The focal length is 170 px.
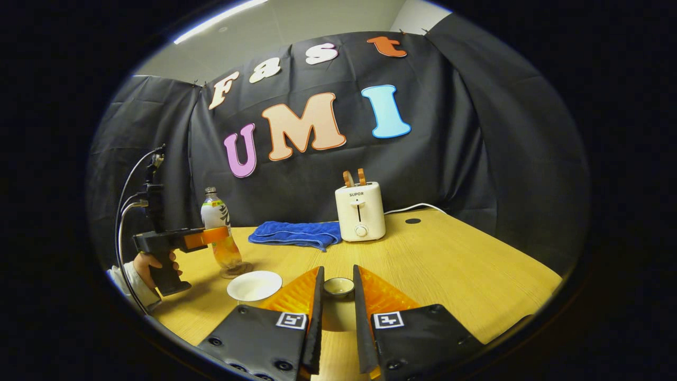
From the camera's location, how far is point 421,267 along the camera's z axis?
10.65 inches

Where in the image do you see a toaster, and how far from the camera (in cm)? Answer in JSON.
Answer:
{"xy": [359, 211], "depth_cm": 43.8}

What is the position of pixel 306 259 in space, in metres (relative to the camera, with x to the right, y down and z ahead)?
(-0.082, 0.179, 0.385)

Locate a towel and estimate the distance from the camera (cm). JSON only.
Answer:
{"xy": [296, 233], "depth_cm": 51.7}

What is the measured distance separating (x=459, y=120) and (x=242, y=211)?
4.072 feet

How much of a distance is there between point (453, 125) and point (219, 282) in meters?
1.008

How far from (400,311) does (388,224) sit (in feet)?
1.771

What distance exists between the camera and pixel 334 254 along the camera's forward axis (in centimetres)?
40.4

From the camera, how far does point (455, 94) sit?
20.30 inches

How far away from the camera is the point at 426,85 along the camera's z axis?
564 millimetres

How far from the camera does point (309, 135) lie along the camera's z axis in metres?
0.755

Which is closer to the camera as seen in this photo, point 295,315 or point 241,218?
point 295,315

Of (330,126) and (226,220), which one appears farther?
(330,126)

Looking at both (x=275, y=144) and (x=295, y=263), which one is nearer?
(x=295, y=263)

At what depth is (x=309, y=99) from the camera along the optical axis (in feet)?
2.405

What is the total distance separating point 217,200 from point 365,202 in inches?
14.06

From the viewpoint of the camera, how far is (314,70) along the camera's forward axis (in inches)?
28.11

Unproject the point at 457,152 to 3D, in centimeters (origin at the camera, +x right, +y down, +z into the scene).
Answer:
(50.1, -20.7, 56.7)

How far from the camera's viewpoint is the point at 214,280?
265 mm
